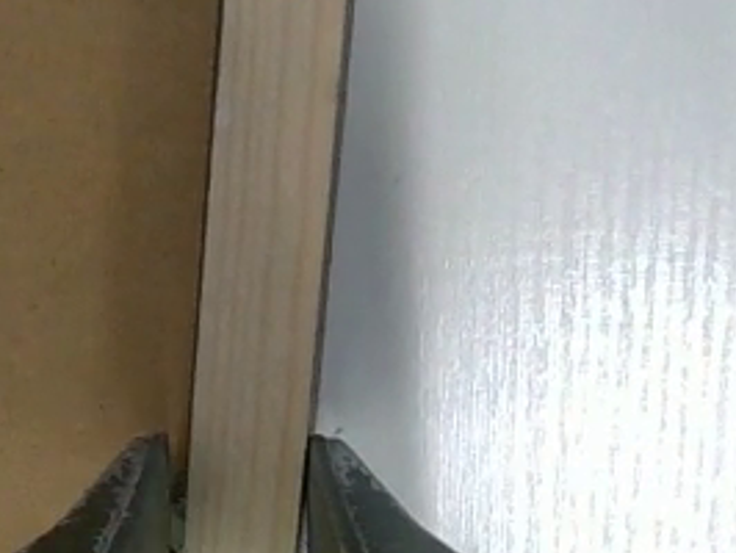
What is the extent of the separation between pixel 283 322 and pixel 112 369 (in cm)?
2.8

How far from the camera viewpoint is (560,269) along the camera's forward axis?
0.486 feet

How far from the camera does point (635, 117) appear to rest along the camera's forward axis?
146 millimetres

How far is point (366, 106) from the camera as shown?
0.147 metres

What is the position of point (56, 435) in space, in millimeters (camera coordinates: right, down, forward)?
(-45, 23, 153)

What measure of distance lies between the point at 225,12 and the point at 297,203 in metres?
0.026

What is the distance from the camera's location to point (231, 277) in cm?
14.3

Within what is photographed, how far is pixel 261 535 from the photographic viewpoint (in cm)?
14.7

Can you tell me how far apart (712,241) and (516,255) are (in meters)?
0.025

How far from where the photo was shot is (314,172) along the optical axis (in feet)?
0.463

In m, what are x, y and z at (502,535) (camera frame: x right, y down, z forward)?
(0.018, 0.036, 0.152)

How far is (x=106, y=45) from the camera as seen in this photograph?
0.488 ft

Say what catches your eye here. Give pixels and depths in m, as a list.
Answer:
- wood rail [280,87]: 0.140 m

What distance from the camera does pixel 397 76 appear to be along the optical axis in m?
0.146

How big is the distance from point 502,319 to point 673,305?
0.073 feet
